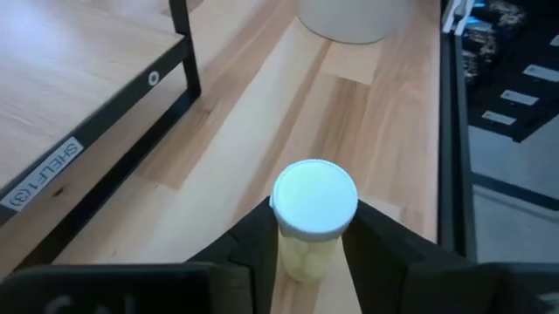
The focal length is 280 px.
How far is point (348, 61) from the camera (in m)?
0.237
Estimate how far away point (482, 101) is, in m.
0.422
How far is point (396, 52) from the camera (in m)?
0.252
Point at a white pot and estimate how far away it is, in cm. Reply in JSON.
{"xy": [340, 21], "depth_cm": 24.0}
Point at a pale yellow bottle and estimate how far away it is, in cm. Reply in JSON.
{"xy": [312, 209], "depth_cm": 8.5}
